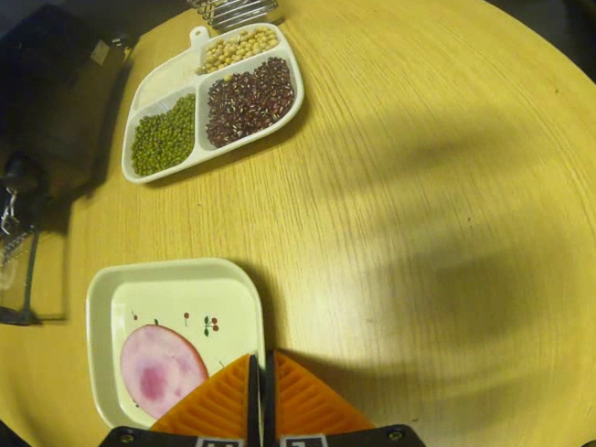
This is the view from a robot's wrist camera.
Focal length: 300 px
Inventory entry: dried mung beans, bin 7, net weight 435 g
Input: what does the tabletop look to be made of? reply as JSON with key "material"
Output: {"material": "wood or wood-look laminate"}
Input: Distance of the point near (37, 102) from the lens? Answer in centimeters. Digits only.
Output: 15.3
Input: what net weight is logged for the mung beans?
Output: The logged net weight is 435 g.
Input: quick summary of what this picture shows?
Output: An orange-fingered gripper is at the edge of a cream plate holding a round pink slice, with a divided white tray of beans behind it on a wood-look table.
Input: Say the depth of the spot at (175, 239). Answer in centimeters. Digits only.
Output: 18.1
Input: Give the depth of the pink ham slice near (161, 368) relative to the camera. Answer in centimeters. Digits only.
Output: 15.0
